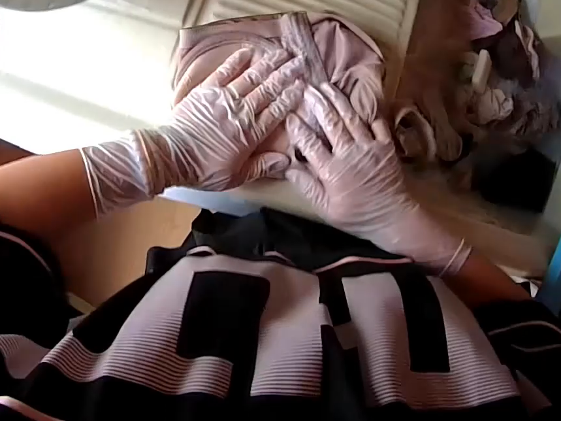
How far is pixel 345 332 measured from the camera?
8.39 inches

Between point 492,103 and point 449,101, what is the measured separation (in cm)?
7.0

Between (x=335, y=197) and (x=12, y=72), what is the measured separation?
39.4 centimetres

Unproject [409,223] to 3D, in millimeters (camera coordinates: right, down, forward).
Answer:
(127, 16, 384)

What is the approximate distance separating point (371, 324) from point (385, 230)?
201 mm

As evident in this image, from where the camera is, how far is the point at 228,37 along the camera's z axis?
374 millimetres

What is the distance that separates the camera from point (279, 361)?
18.2cm

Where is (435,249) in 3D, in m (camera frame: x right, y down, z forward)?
(0.145, 0.040, 0.360)

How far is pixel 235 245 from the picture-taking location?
39.0 centimetres

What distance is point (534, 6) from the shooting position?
51.7cm

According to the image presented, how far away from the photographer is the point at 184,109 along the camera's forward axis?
36.9 centimetres

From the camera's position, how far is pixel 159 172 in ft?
1.093

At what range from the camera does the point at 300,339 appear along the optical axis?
7.57 inches

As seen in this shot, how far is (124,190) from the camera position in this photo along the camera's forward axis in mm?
319

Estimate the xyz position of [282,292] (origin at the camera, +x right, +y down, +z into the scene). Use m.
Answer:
(0.002, 0.048, 0.234)
